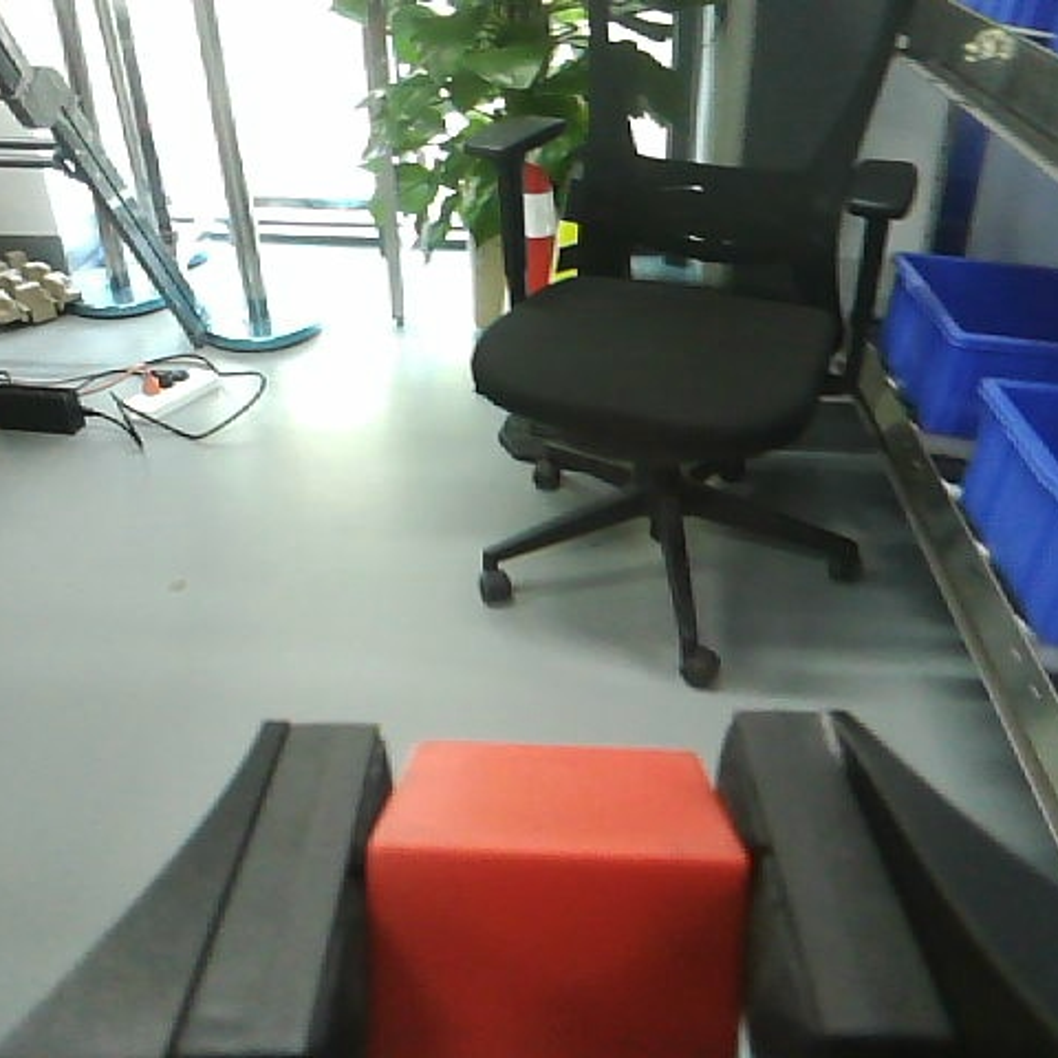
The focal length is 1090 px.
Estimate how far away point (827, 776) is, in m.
0.10
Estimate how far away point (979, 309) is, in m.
1.68
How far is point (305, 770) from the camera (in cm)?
9.7
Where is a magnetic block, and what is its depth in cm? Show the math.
Position in the image: (558, 887)
Edges: (369, 900), (746, 900)
Size in the image = 746 - 369 = 377 px
Physical size ≈ 3.1 cm
Depth = focal length * physical size / size in the image = 1090 * 3.1 / 377 = 9.0 cm
